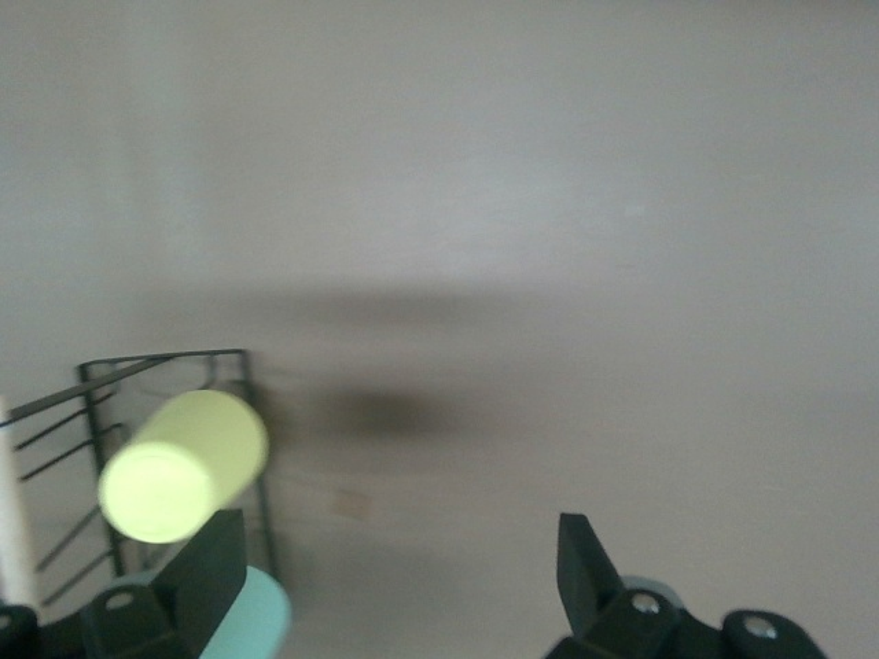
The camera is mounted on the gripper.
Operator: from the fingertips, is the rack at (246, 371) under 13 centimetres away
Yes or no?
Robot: No
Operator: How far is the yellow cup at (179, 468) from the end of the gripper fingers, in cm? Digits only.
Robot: 17.6
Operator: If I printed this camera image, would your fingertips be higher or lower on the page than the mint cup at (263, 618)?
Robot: Higher
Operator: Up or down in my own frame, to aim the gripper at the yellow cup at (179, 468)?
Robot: down
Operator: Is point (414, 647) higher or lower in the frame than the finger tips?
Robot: Lower
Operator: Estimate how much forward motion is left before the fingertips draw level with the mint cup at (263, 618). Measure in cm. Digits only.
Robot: 16.2
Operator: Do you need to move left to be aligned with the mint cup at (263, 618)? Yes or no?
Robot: Yes
